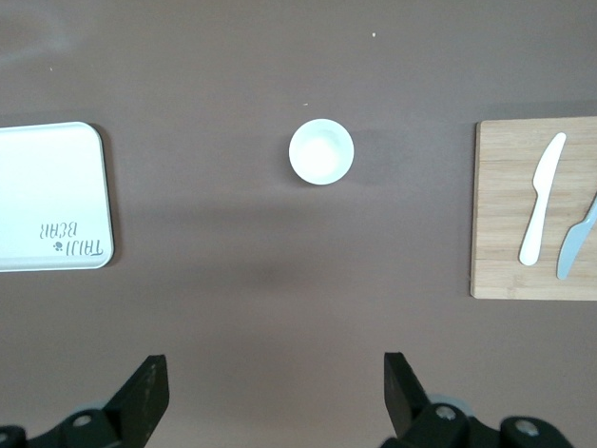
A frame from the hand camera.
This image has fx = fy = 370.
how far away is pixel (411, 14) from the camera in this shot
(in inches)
I'd estimate 19.0 inches.
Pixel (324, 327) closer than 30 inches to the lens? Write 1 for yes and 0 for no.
1
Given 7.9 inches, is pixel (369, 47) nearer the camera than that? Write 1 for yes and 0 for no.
0
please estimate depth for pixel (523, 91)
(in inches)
Around 18.7 inches.
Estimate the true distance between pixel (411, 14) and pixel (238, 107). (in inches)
About 10.3 inches apart.
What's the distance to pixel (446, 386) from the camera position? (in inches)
The camera is 21.0 inches from pixel (446, 386).
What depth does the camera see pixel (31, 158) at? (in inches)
Looks like 22.0 inches.
